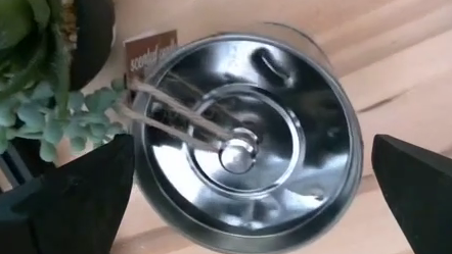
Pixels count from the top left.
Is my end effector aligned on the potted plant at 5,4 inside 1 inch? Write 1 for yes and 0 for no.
0

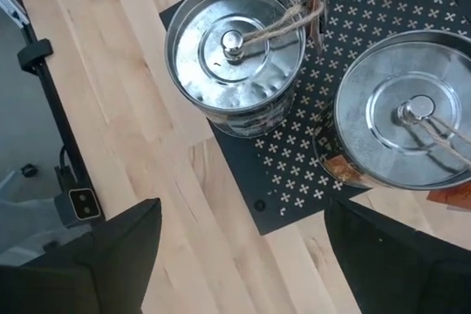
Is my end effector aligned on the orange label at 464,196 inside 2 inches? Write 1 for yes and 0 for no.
0

